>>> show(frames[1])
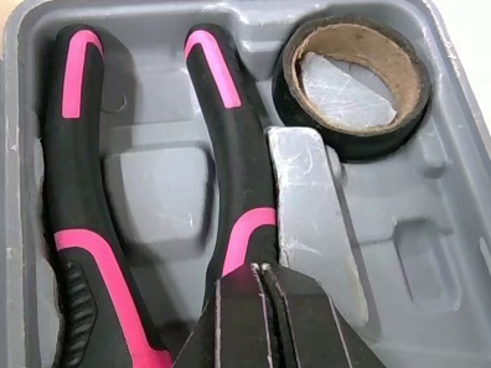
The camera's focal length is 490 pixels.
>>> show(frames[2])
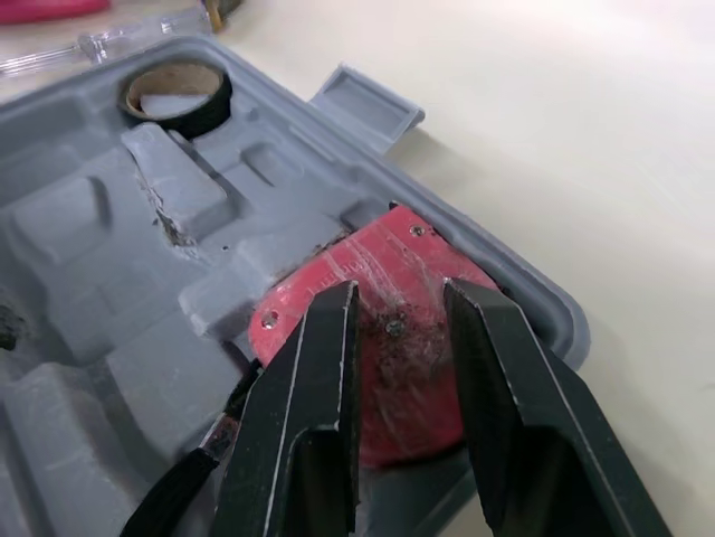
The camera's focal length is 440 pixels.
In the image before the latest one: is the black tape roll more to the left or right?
right
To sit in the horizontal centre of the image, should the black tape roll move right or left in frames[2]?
right
